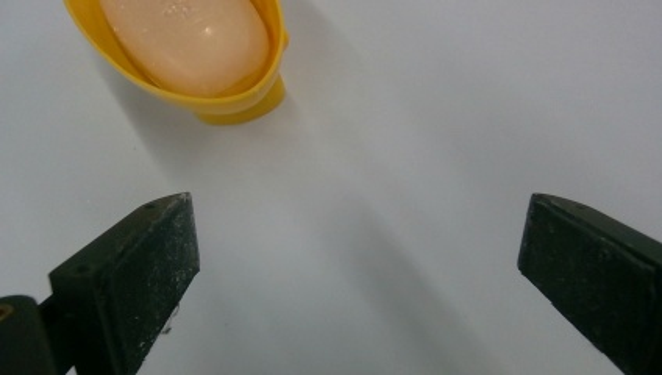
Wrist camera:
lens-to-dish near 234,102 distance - 14.0 cm
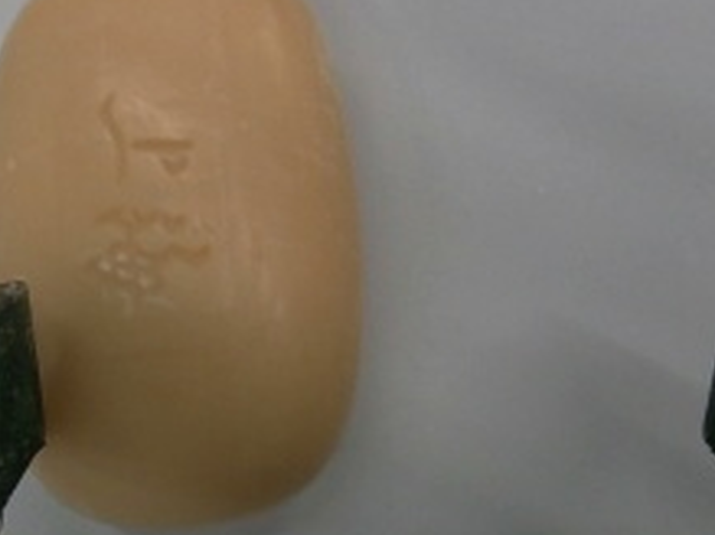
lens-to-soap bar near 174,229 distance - 9.5 cm
